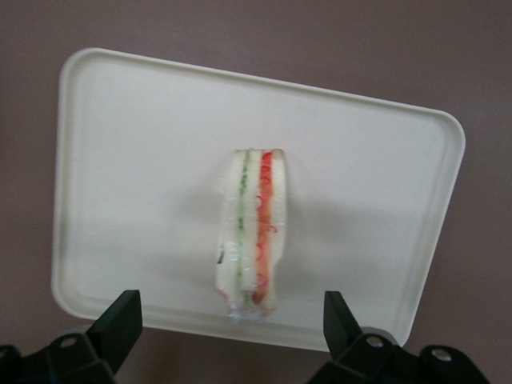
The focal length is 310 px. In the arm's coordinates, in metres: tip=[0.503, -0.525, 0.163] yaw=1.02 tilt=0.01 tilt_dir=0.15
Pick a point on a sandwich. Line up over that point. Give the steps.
Sandwich: pixel (252, 232)
Where the gripper would land: (241, 241)
Offset right in the image ≈ 0.009 m
Offset up in the image ≈ 0.007 m
Image right, in the arm's axes = (cos(yaw), sin(yaw)) = (cos(1.02), sin(1.02)) = (0.523, 0.852)
Image up, in the arm's axes = (-sin(yaw), cos(yaw)) = (-0.852, 0.523)
Move = offset right × image right + offset up × image up = 0.009 × (0.523, 0.852) + 0.007 × (-0.852, 0.523) = (-0.001, 0.011) m
New position = tip + move = (0.503, -0.525) + (-0.001, 0.011) = (0.502, -0.514) m
Distance to move = √((-0.001)² + 0.011²) = 0.011 m
Already lined up (within 0.02 m)? 0.011 < 0.02, so yes
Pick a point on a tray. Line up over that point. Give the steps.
Tray: pixel (129, 144)
Where the gripper would land: (241, 241)
Offset right in the image ≈ -0.110 m
Offset up in the image ≈ 0.078 m
Image right, in the arm's axes = (cos(yaw), sin(yaw)) = (cos(1.02), sin(1.02)) = (0.523, 0.852)
Image up, in the arm's axes = (-sin(yaw), cos(yaw)) = (-0.852, 0.523)
Move = offset right × image right + offset up × image up = -0.110 × (0.523, 0.852) + 0.078 × (-0.852, 0.523) = (-0.124, -0.053) m
New position = tip + move = (0.503, -0.525) + (-0.124, -0.053) = (0.379, -0.578) m
Distance to move = √((-0.124)² + (-0.053)²) = 0.135 m
Already lined up (within 0.02 m)? 0.135 ≥ 0.02, so no
